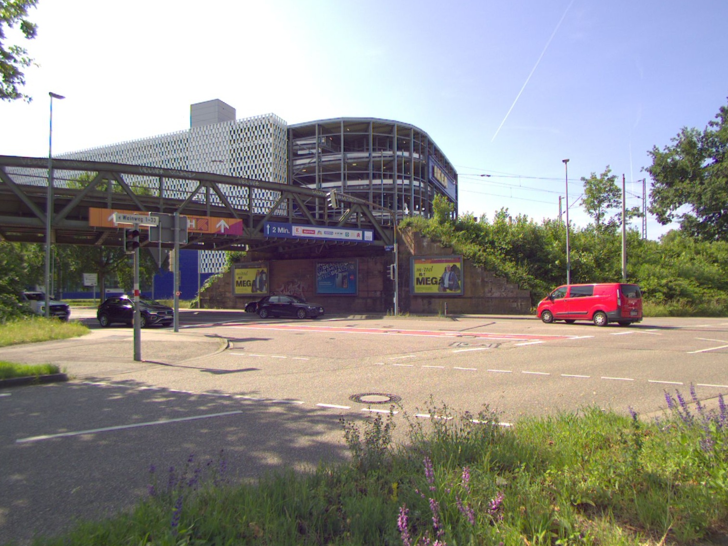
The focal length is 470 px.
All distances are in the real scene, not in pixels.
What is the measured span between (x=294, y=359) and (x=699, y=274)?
41.8 m

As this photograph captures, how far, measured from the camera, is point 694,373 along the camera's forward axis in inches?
359

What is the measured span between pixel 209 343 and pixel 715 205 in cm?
5362

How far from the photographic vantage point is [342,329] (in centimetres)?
1886

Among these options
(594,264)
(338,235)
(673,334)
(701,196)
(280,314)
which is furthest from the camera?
(701,196)

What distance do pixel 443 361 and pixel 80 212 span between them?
25.1m

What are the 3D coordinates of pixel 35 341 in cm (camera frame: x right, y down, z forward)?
(-942, 189, 1295)

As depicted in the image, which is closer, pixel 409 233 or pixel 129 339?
pixel 129 339

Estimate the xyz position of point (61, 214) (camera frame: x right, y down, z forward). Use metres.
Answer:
(-16.94, -3.16, 25.48)

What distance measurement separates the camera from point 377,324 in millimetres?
21539

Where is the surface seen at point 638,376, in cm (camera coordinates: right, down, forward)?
(478, 175, 863)

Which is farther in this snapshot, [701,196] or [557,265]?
[701,196]

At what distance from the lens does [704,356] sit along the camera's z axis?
11589 millimetres

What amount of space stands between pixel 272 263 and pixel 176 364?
3114 cm

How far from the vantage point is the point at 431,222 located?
37748 millimetres

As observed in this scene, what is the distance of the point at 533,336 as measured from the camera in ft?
53.2

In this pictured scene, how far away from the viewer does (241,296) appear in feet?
138

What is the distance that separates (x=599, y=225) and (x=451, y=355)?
3782 cm

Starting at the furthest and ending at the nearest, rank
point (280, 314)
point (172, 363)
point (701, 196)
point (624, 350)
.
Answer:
point (701, 196) > point (280, 314) > point (624, 350) > point (172, 363)

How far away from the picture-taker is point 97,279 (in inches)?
2438

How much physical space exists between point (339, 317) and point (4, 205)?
759 inches

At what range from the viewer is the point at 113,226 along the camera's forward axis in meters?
26.8

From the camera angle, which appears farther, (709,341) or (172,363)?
(709,341)
